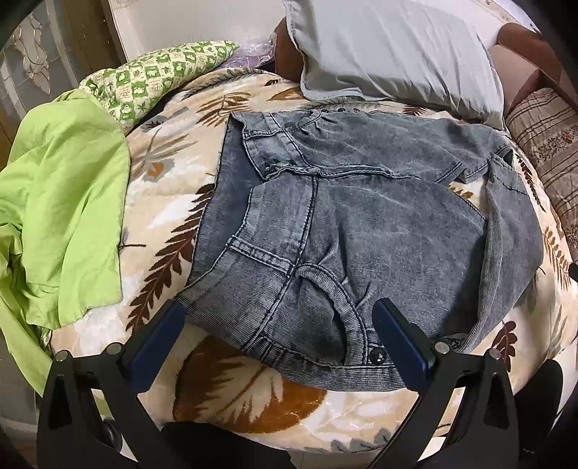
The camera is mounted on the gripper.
[request] How much distance separates the camera from the leaf-patterned blanket at pixel (231,393)?
[reply] About 14.3 cm.
[request] How far off is the spot at (425,105) from the leaf-patterned blanket at pixel (231,393)?
[reply] About 63.3 cm.
[request] What distance separates the spot at (359,82) from the camera?
[reply] About 35.7 cm.
[request] closer one? the spot at (306,382) / the green checked cushion at pixel (151,72)
[reply] The spot at (306,382).
[request] From this vantage point, how far off is the spot at (403,297)?
[reply] About 15.9 cm.
[request] Which would the camera see as farther away: the spot at (425,105) or the spot at (213,84)?
[reply] The spot at (213,84).
